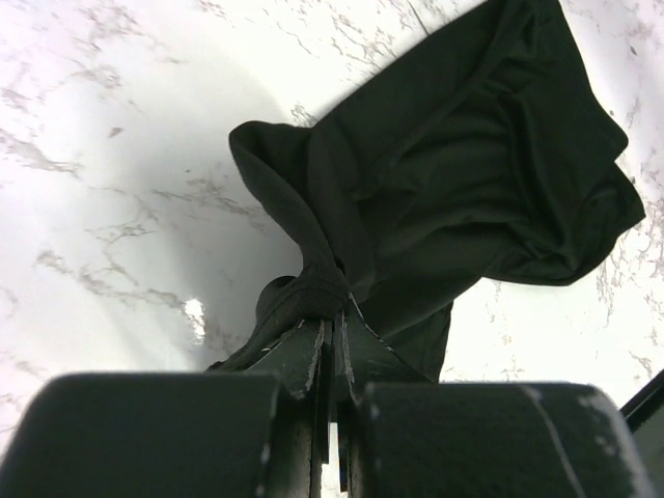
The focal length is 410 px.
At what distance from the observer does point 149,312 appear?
337 millimetres

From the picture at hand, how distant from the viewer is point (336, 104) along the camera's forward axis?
374mm

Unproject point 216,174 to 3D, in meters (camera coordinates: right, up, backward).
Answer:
(-0.104, 0.065, -0.348)

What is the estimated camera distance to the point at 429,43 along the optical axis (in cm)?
39.3

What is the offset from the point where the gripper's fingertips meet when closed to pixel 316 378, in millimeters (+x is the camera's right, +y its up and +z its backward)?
(-2, -6, 73)

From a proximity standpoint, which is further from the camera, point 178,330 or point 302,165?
point 178,330

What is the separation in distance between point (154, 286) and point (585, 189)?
0.440 metres

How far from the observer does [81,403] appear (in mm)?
32

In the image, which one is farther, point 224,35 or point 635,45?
point 635,45

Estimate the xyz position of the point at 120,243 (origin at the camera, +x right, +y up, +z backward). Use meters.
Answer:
(-0.177, 0.006, -0.329)

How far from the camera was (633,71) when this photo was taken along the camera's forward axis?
47.0cm

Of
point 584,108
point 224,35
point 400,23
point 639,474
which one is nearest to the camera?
point 639,474

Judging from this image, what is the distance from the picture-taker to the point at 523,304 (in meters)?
0.439

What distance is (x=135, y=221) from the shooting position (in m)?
0.331

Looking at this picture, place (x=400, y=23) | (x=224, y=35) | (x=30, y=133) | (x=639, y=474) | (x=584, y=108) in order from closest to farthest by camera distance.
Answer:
(x=639, y=474), (x=30, y=133), (x=224, y=35), (x=400, y=23), (x=584, y=108)

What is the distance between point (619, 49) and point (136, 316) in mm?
583

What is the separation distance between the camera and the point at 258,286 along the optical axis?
36.1 centimetres

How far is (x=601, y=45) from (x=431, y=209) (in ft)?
0.961

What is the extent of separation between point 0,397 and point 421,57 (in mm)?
461

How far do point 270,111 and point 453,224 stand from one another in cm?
20.1

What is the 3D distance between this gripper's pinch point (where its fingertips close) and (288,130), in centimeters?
22.1

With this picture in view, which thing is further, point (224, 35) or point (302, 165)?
point (224, 35)

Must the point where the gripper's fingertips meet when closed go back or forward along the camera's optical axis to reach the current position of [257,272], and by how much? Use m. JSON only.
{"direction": "forward", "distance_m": 0.211}

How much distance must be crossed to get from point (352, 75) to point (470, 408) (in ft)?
1.271

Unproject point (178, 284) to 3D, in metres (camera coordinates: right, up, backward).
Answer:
(-0.134, -0.029, -0.343)

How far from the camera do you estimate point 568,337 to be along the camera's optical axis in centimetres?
45.8

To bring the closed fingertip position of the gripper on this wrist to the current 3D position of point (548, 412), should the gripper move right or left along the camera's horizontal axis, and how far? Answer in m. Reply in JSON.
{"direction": "right", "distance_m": 0.018}
